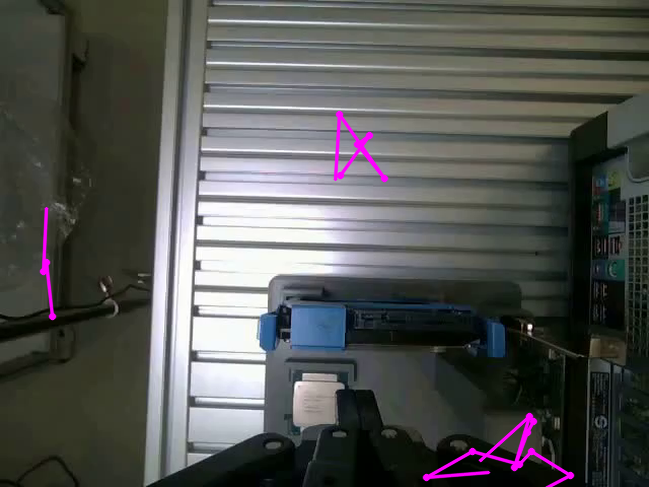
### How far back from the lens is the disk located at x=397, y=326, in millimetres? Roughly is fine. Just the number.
192

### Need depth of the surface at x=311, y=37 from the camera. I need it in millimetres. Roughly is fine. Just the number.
359

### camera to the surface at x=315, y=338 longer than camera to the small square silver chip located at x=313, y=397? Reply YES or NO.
NO

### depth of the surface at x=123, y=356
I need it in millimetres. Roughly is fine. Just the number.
1171

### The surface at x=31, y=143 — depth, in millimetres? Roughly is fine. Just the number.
1063

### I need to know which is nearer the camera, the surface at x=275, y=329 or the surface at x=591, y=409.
surface at x=275, y=329

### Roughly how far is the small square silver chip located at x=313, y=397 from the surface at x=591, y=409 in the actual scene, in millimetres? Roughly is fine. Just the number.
227

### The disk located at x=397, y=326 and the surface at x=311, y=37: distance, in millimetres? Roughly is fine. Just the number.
287

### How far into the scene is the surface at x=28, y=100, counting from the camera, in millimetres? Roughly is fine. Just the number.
1091

